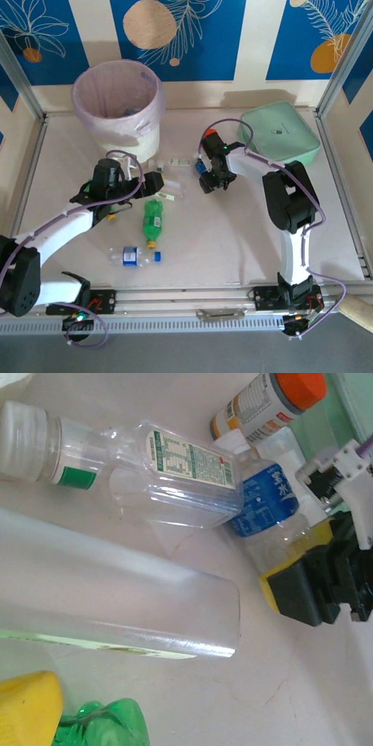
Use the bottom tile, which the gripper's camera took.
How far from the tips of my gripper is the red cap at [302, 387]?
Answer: Around 261 millimeters.
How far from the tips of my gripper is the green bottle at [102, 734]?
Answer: Around 95 millimeters.
